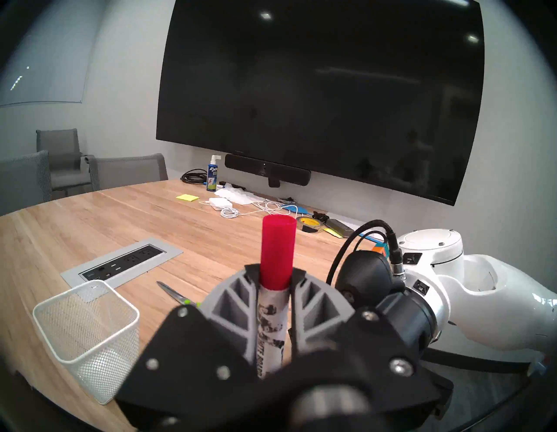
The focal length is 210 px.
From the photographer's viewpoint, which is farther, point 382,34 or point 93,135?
point 93,135

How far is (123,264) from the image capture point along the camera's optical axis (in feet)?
1.378

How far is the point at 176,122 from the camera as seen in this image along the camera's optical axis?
1.195 meters

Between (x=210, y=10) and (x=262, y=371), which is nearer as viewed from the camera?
(x=262, y=371)

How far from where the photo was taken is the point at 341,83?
33.17 inches

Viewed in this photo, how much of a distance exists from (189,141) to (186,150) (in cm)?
19.0

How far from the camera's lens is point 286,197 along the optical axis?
1.194 meters

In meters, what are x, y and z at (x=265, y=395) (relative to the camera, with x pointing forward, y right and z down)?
(0.044, -0.003, 0.043)

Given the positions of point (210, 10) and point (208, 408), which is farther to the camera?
point (210, 10)

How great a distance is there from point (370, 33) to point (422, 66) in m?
0.252

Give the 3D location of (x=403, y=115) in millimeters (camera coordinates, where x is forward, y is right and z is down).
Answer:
(781, 505, -397)

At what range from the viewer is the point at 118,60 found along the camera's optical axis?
1405 millimetres

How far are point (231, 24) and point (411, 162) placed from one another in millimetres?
1105

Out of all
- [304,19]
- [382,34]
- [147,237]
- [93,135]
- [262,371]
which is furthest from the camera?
[93,135]

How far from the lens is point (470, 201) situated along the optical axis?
0.849 m

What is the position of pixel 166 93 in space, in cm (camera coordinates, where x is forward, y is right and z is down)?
(117.1, -67.3, -73.0)

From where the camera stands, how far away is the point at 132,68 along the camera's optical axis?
1.360 metres

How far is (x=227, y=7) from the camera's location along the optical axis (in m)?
0.924

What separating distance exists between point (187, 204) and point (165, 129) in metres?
0.703

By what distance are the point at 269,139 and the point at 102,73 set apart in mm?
1848

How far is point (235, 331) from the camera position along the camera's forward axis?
0.231ft

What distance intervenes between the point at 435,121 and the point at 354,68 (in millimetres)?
391

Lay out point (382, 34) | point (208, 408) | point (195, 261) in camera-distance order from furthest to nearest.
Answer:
point (382, 34) > point (195, 261) > point (208, 408)
